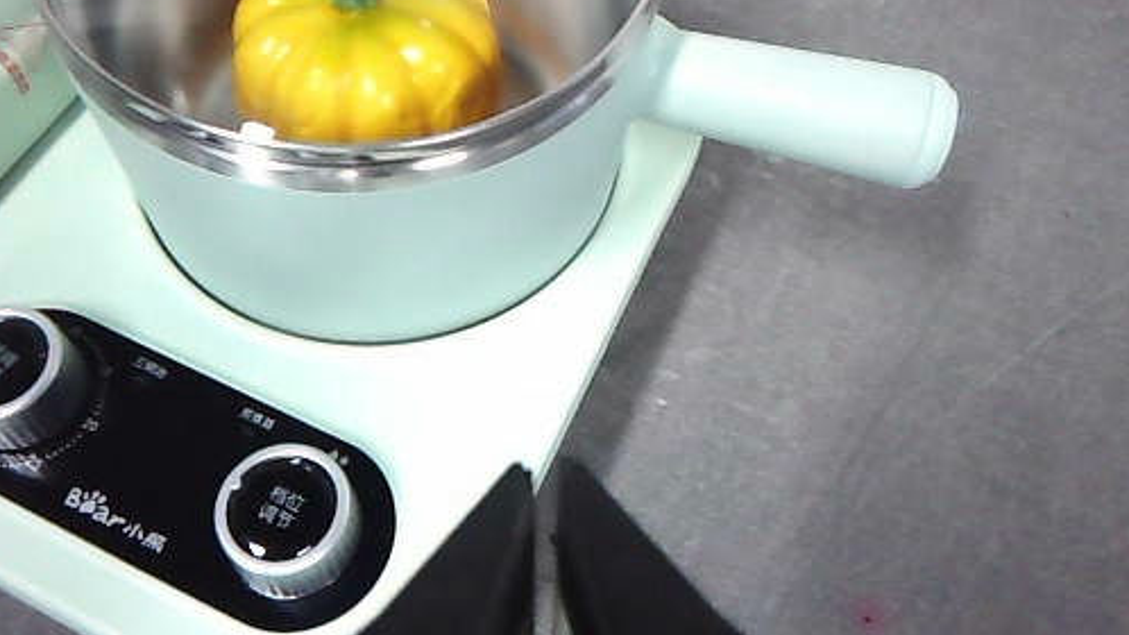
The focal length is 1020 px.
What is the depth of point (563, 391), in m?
0.29
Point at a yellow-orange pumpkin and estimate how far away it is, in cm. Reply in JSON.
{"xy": [366, 32], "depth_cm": 28.7}
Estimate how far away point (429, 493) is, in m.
0.27
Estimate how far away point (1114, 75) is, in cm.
43.6
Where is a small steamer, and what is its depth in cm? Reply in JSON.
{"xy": [386, 223], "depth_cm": 24.4}
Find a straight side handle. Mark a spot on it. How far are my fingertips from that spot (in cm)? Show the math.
Where the fingertips would meet: at (547, 496), depth ≈ 12.3 cm
Straight side handle: at (808, 100), depth ≈ 27.0 cm
Ahead = object depth − fingertip depth = 27.0 − 12.3 = 14.7 cm
Right of the fingertips ≈ 7.0 cm
Down from the fingertips ≈ -6.9 cm
Distance = √(ahead² + right² + down²) = √(14.7² + 7.0² + (-6.9)²) = 17.7 cm
